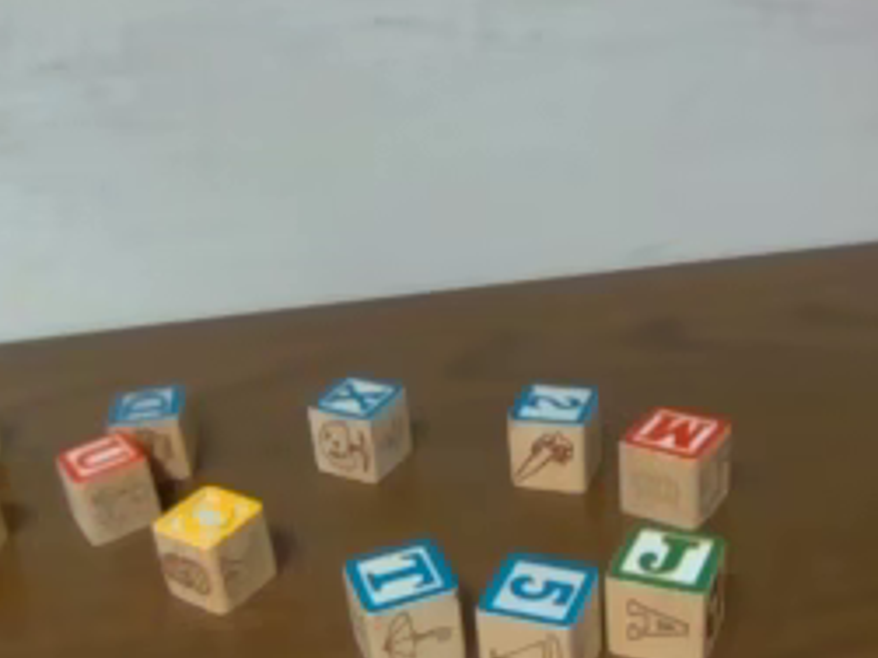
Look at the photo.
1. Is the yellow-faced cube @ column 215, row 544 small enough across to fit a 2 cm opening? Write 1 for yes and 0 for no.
0
